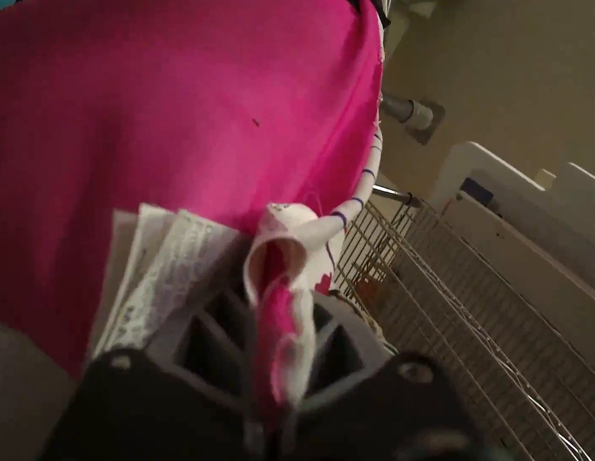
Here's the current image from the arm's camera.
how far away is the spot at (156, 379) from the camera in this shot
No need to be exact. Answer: 74 millimetres
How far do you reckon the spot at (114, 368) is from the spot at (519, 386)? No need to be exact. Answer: 545 millimetres
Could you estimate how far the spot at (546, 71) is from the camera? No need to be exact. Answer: 2018 millimetres
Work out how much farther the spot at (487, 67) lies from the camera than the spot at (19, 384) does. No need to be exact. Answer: 1551 millimetres
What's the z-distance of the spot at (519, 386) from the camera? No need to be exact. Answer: 496 millimetres
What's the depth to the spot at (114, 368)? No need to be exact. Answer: 75 millimetres
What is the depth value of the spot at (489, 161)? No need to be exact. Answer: 947 millimetres
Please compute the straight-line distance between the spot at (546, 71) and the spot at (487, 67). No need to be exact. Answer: 392 millimetres
